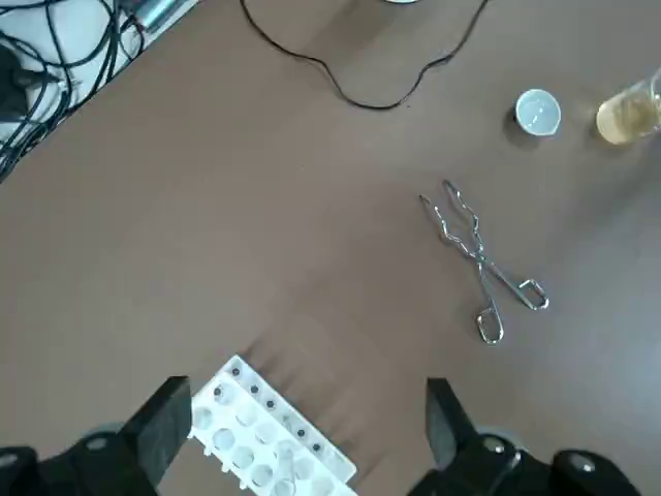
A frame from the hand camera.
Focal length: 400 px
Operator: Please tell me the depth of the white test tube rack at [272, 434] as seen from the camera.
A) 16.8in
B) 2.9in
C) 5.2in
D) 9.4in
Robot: A)
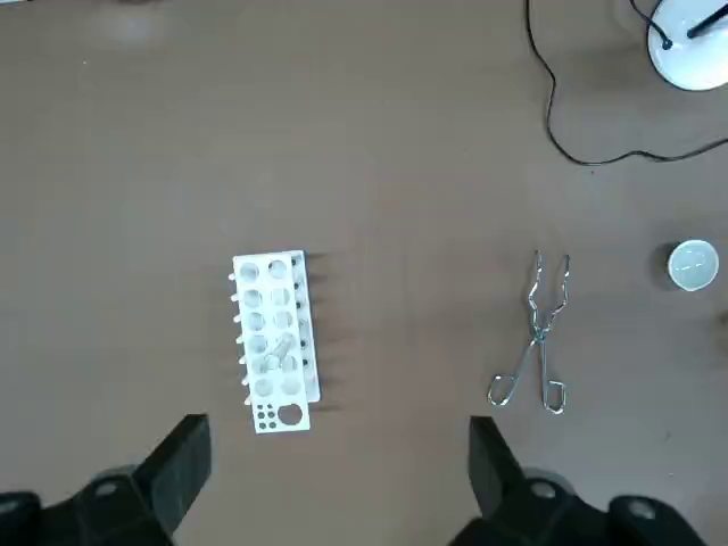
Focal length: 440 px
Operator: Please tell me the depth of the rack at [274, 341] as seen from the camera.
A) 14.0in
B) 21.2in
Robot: B)
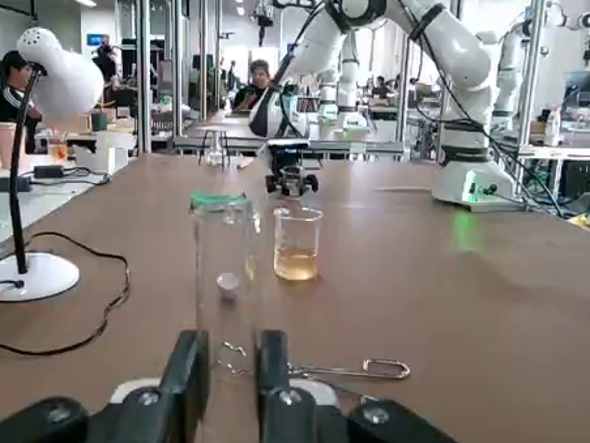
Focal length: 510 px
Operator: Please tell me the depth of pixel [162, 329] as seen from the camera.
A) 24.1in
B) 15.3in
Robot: A)
